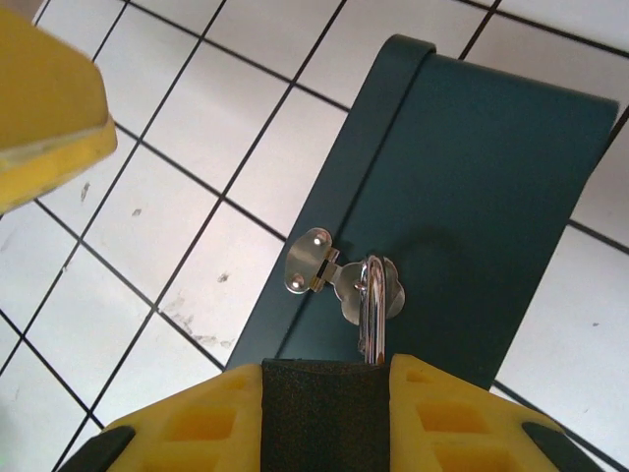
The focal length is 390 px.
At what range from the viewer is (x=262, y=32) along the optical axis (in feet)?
0.99

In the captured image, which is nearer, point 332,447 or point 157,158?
point 332,447

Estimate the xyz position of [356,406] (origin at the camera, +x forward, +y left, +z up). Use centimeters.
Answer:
(7.6, -0.8, -3.3)

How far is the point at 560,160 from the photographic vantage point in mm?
114

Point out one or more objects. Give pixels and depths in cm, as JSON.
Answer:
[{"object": "dark teal box", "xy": [491, 167], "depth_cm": 11.9}, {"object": "padlock", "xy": [324, 423], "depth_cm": 7.5}]

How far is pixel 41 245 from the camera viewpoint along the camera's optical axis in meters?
0.34

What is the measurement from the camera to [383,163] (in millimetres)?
128

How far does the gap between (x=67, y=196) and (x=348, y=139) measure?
1.031ft

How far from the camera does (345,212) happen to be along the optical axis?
12.8 centimetres

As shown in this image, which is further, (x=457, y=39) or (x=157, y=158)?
(x=157, y=158)

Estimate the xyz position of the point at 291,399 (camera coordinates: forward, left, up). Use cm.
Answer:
(7.7, 0.5, -3.2)

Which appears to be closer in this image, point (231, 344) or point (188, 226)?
point (231, 344)

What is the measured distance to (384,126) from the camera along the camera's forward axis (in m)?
0.13

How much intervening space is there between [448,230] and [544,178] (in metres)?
0.03

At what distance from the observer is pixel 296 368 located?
80mm

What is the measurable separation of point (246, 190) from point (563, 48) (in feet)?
0.73

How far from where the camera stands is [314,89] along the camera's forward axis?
282 millimetres

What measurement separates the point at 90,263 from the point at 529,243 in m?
0.33
